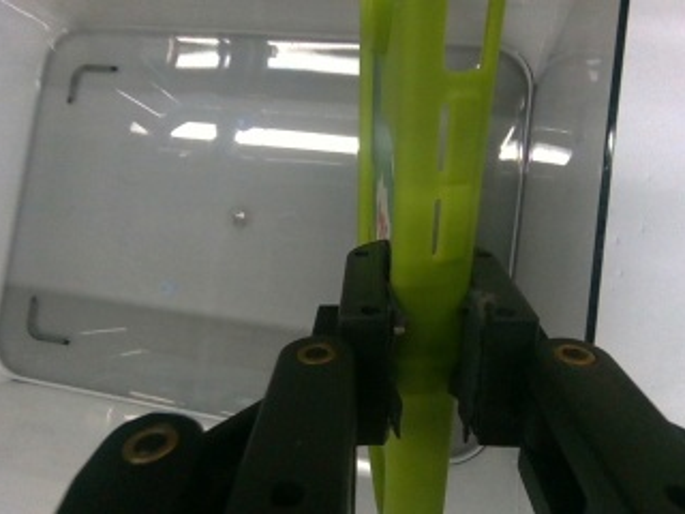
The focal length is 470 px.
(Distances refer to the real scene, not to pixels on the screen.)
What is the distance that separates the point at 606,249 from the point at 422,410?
0.395ft

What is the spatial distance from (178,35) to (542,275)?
0.188m

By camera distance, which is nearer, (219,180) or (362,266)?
(362,266)

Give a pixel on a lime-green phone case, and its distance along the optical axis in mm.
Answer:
[422, 183], 75 mm

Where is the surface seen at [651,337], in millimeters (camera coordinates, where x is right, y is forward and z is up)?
(114, 163, -30)

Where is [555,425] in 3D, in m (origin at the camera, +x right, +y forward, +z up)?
(0.029, 0.062, -0.023)

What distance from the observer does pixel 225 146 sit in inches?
8.03

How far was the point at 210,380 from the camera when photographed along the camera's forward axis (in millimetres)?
198

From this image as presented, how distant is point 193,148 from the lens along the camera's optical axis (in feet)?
0.680

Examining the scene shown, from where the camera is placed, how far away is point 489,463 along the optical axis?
0.564 feet

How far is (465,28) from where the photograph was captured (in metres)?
0.182

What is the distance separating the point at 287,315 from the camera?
19.3cm

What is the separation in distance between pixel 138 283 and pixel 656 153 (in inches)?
8.55

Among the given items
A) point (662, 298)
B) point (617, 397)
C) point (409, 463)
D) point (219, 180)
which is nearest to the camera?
point (617, 397)

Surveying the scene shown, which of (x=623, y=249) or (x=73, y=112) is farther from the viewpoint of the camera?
(x=73, y=112)

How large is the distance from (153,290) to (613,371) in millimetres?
186

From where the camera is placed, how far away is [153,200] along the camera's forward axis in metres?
0.210

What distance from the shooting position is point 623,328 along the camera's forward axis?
6.50 inches
